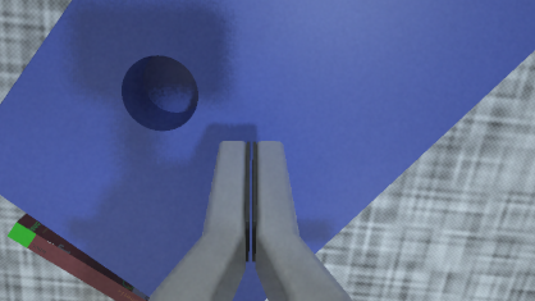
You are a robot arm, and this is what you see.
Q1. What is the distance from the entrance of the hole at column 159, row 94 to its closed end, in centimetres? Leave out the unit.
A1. 2.7

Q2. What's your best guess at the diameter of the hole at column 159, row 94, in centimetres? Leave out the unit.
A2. 2.8

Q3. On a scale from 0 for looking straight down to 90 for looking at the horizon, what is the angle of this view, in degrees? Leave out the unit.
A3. 21

